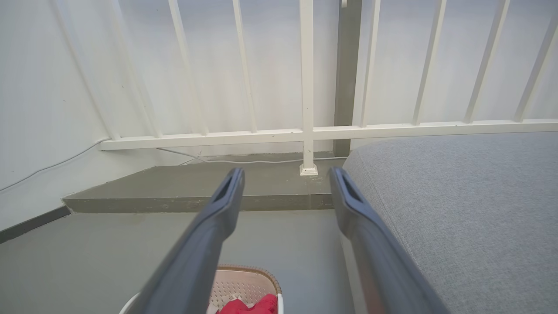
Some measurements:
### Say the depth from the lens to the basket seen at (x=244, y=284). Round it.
~18 inches

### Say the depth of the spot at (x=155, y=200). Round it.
~32 inches

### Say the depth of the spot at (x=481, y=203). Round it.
~11 inches

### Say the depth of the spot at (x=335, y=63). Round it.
~36 inches

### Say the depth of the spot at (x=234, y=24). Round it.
~33 inches

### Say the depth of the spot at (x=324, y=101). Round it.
~39 inches

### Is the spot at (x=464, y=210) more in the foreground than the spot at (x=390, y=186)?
yep

